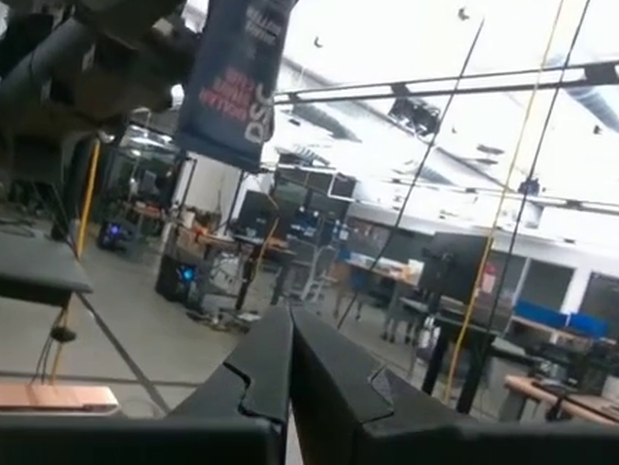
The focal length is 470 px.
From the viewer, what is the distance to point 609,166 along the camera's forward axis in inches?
205.78

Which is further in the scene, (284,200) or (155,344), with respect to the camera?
(284,200)

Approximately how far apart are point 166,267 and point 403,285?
2790 millimetres

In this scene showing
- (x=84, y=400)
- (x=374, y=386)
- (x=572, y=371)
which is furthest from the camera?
(x=572, y=371)

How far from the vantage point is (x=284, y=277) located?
5540 millimetres

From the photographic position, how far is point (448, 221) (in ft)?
18.602

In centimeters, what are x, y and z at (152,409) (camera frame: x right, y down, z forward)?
(-93.4, 105.1, 265.6)

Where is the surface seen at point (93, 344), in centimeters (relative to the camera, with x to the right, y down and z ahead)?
(-159.7, 82.5, 326.0)

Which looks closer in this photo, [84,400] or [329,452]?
[329,452]

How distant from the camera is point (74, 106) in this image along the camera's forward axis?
242 mm

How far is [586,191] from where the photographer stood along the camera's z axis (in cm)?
544.6

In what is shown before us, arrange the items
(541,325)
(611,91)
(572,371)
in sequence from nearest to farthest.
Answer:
(572,371) < (611,91) < (541,325)

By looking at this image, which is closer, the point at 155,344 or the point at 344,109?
the point at 155,344

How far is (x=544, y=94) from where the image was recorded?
15.006 ft

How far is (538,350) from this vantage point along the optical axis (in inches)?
112.57

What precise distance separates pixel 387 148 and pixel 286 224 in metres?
1.476

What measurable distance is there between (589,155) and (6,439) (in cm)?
594.9

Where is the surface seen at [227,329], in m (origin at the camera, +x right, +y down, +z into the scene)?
(-0.875, 1.027, 4.847)

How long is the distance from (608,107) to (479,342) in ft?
9.933

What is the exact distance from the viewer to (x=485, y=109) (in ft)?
16.735

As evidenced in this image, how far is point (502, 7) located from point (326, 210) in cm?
262.4

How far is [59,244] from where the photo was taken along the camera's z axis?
1.224 metres

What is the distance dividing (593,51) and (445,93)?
1219mm
